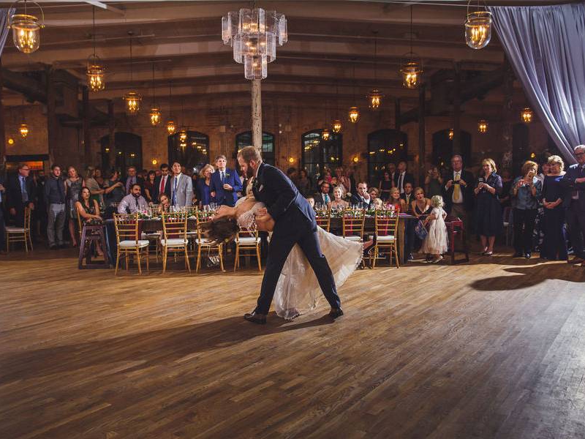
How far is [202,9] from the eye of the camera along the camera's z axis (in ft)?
31.7

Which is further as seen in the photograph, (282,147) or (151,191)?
(282,147)

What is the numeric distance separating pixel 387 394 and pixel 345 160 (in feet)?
59.0

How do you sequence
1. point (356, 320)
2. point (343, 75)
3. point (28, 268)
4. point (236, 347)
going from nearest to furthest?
1. point (236, 347)
2. point (356, 320)
3. point (28, 268)
4. point (343, 75)

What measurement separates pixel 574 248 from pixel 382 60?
8.57 m

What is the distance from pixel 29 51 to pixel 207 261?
3.66 metres

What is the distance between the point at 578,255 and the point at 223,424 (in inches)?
254

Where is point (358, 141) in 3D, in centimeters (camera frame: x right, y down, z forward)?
(266, -314, 2042)

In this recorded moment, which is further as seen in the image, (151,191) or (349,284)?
(151,191)

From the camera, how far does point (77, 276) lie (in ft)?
22.6

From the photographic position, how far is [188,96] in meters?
19.4

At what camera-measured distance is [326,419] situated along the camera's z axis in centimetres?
260

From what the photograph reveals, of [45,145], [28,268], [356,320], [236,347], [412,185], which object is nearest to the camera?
[236,347]

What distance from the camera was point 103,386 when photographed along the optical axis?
304 centimetres

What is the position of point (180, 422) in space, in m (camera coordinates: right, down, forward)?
(-0.57, 1.04, 2.57)

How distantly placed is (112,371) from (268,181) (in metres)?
1.88

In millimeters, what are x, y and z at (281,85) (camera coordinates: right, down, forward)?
(-407, -4738, 17933)

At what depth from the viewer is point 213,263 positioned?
7.67 meters

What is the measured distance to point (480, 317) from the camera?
455 centimetres

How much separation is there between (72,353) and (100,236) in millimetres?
4135

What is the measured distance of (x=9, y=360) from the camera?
11.6 feet

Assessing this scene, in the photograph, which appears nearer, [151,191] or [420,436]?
[420,436]

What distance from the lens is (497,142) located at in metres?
20.9
